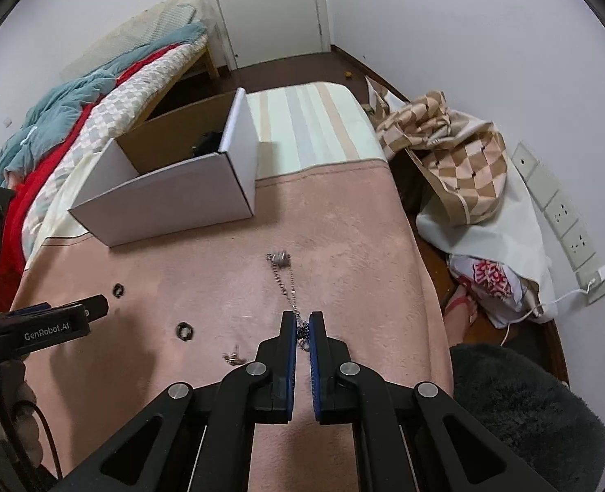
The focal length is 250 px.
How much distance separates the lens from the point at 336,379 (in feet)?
0.226

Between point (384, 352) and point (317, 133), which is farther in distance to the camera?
point (317, 133)

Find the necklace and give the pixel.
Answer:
[285,279]

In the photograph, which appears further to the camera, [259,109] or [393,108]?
[393,108]

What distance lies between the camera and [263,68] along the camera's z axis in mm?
1700

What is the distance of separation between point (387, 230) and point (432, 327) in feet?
0.265

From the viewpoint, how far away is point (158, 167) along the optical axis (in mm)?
278

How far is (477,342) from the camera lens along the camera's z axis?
1.569 feet

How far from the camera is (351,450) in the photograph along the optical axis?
109mm

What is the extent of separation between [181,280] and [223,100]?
183 millimetres

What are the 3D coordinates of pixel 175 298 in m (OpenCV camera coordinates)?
(-0.100, 0.041, 0.178)

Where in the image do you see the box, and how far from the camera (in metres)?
(169, 201), 0.180 metres

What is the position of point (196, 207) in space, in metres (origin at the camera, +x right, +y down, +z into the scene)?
(-0.086, -0.032, 0.190)

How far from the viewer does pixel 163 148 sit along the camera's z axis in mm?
257

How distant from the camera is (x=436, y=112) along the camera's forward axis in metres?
0.533

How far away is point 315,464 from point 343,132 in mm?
297

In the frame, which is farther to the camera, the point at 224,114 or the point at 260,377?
the point at 224,114

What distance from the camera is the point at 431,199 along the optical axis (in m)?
0.596

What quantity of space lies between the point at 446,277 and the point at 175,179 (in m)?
0.654
